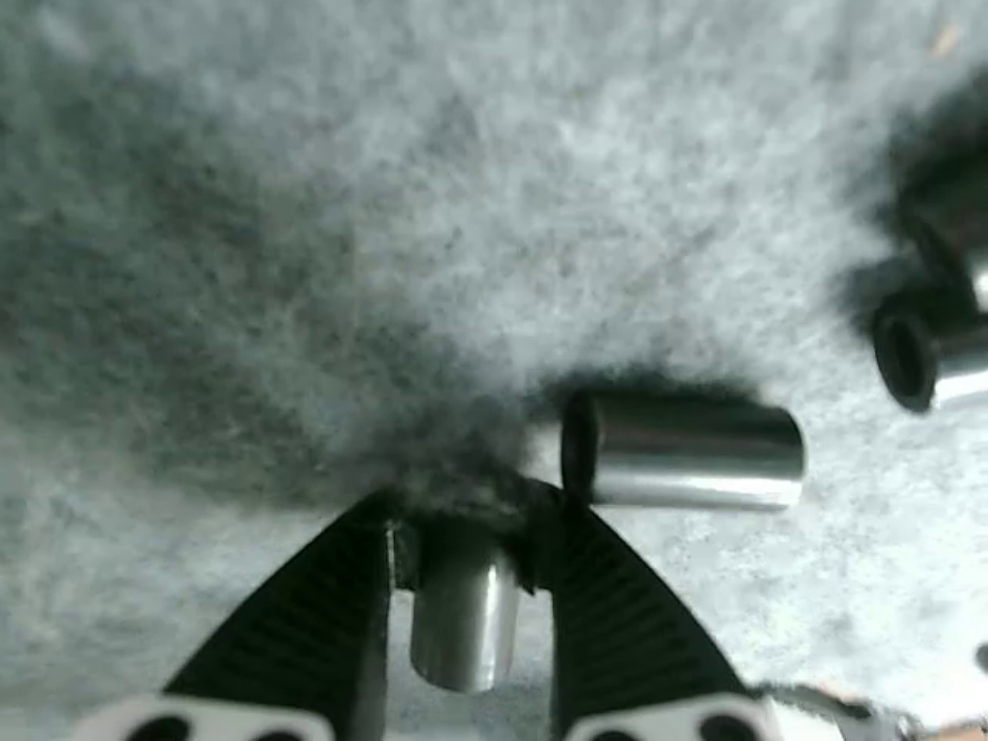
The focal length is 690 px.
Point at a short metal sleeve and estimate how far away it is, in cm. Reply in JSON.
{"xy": [459, 619], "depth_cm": 11.0}
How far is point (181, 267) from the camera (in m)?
0.085
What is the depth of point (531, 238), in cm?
8.8
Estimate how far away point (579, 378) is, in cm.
10.6
